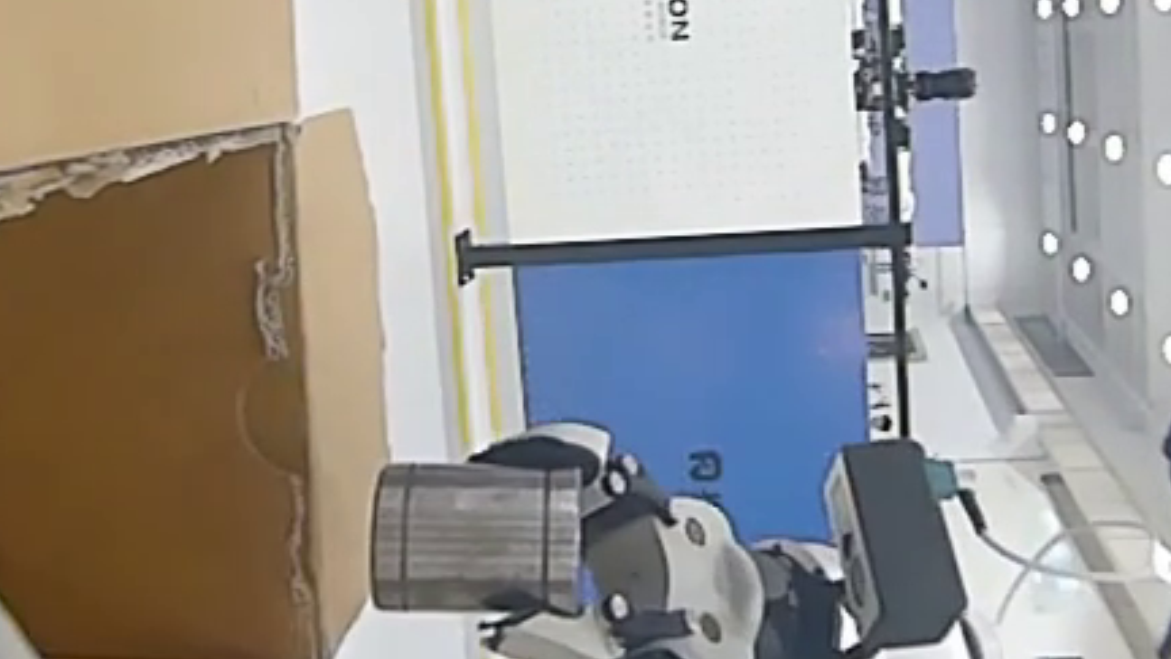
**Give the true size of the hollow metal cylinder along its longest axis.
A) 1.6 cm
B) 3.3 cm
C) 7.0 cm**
C)

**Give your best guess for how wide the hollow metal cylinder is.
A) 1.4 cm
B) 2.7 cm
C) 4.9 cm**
C)

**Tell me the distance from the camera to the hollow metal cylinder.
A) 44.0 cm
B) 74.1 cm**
A)

